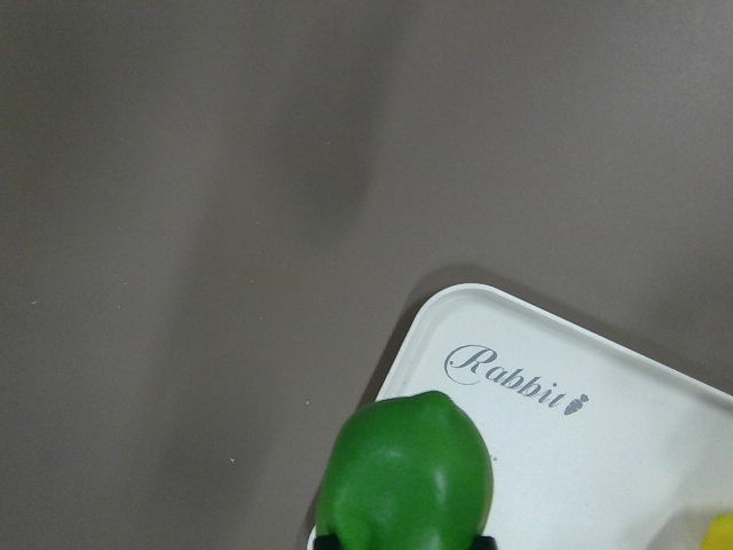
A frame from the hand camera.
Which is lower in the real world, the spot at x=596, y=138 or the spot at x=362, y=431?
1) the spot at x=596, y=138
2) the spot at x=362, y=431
1)
